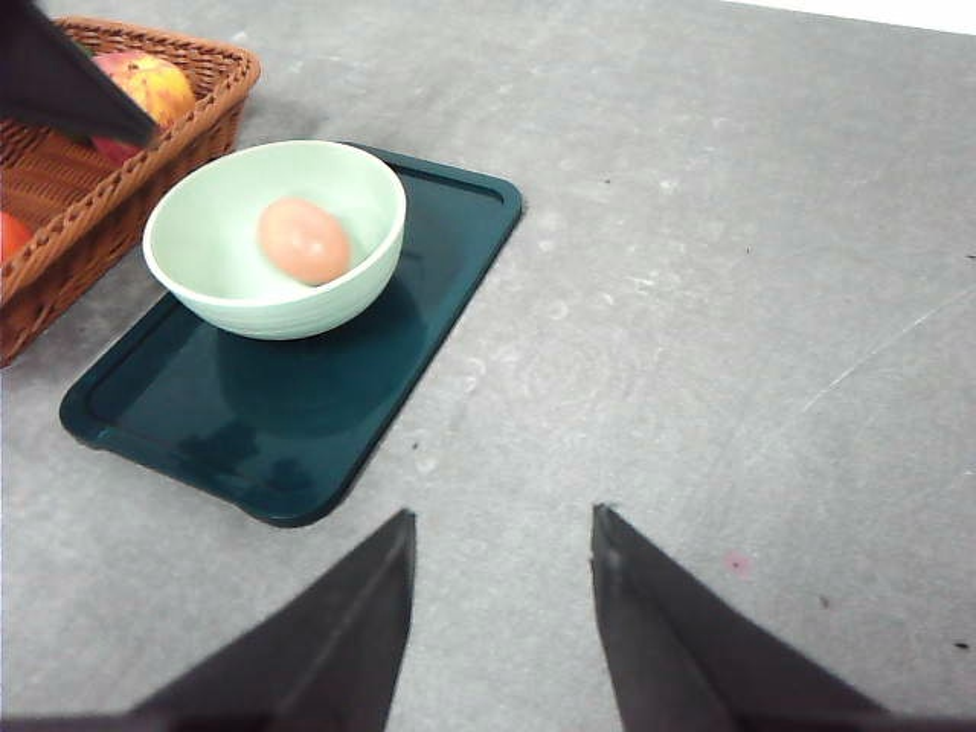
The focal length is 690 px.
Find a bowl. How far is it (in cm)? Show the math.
Position in the image: (202, 250)
Edges: (144, 240), (401, 240)
Apparent size = 401 − 144 = 257 px
Physical size ≈ 13.2 cm
Depth = focal length × physical size ÷ apparent size = 690 × 13.2 ÷ 257 = 35.4 cm
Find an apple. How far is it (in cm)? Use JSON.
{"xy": [147, 77], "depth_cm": 43.1}
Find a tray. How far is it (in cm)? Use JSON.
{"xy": [269, 426], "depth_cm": 35.1}
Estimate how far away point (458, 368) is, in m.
0.376
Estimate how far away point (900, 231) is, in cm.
43.4
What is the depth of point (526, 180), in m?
0.477
